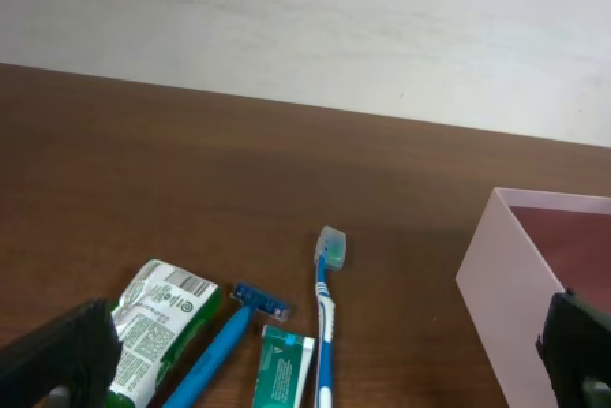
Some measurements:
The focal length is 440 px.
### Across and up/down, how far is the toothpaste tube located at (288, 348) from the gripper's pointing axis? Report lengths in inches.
You'd move 1.1 inches left and 5.9 inches down.

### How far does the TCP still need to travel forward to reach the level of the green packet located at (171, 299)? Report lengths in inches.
Around 5.1 inches to go.

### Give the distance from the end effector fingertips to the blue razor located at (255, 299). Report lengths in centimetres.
approx 22.0 centimetres

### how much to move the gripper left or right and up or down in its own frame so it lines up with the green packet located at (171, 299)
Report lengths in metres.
Go 0.096 metres left and 0.116 metres down.

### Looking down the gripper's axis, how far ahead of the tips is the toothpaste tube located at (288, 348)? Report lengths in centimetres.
Approx. 12.3 centimetres.

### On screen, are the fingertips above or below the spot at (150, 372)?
The fingertips appear above the spot at (150, 372) in the photo.

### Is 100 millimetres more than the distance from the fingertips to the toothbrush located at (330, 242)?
No

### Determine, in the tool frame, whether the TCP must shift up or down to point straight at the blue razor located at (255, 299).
Go down.

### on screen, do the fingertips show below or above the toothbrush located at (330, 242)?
In the image, the fingertips are below the toothbrush located at (330, 242).

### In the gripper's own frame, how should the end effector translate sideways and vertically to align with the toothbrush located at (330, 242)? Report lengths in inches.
Go 0.1 inches left and 5.7 inches down.

